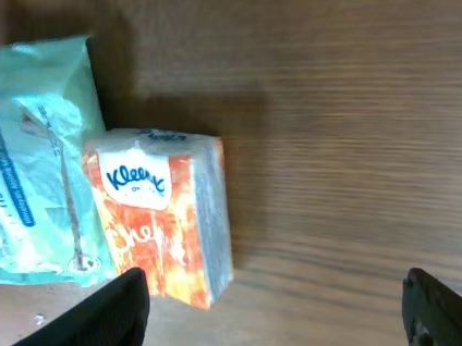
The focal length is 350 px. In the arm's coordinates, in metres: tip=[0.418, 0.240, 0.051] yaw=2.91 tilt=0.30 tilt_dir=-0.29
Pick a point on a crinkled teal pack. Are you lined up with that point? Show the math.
Crinkled teal pack: pixel (13, 121)
Spot straight below the gripper: (312, 189)
Gap right in the image ≈ -0.108 m
Gap up in the image ≈ 0.030 m
Image right, in the arm's axes = (cos(yaw), sin(yaw)) = (cos(2.91), sin(2.91)) = (-0.973, 0.230)
Image up, in the arm's axes = (-sin(yaw), cos(yaw)) = (-0.230, -0.973)
Move = gap right * image right + gap up * image up = -0.108 * (-0.973, 0.230) + 0.030 * (-0.230, -0.973) = (0.098, -0.054) m
Target = tip + move = (0.418, 0.240) + (0.098, -0.054) = (0.516, 0.186) m
Distance to move = sqrt(0.098^2 + (-0.054)^2) = 0.112 m
Lined up (within 0.02 m)? 0.112 >= 0.02, so no
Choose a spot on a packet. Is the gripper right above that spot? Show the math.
Packet: pixel (154, 169)
Spot straight below the gripper: (312, 189)
Gap right in the image ≈ -0.055 m
Gap up in the image ≈ 0.014 m
Image right, in the arm's axes = (cos(yaw), sin(yaw)) = (cos(2.91), sin(2.91)) = (-0.973, 0.230)
Image up, in the arm's axes = (-sin(yaw), cos(yaw)) = (-0.230, -0.973)
Move = gap right * image right + gap up * image up = -0.055 * (-0.973, 0.230) + 0.014 * (-0.230, -0.973) = (0.050, -0.026) m
Target = tip + move = (0.418, 0.240) + (0.050, -0.026) = (0.468, 0.214) m
Distance to move = sqrt(0.050^2 + (-0.026)^2) = 0.056 m
Lined up (within 0.02 m)? 0.056 >= 0.02, so no
